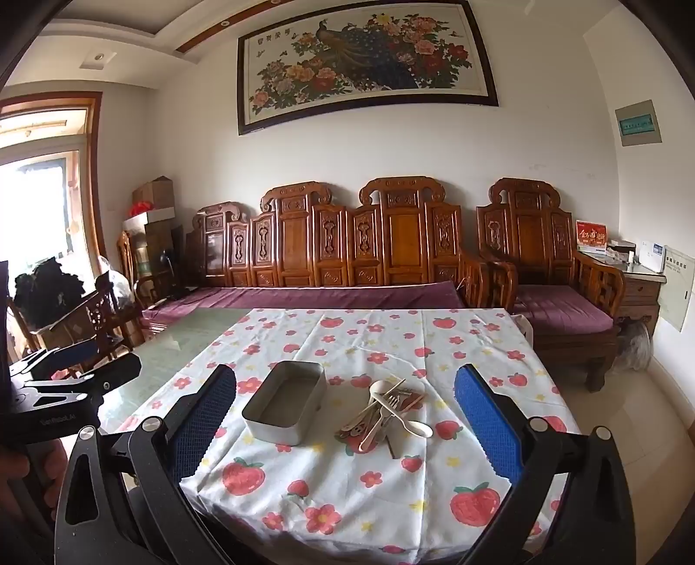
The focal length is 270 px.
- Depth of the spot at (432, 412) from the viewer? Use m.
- 0.48 m
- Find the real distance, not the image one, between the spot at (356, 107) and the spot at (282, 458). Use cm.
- 179 cm
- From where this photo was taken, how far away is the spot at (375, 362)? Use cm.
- 67 cm
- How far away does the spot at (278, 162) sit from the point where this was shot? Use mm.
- 1654 mm
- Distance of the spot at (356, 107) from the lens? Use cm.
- 140 cm
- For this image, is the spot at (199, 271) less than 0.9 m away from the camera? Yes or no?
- no
